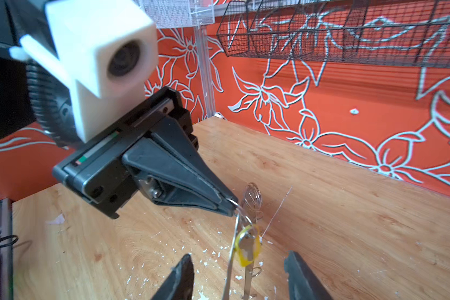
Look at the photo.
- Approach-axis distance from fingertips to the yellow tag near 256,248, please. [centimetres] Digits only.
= 3.4
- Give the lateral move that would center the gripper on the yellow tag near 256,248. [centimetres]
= right 1.4
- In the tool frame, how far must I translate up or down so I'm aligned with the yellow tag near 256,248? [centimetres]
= down 3.4
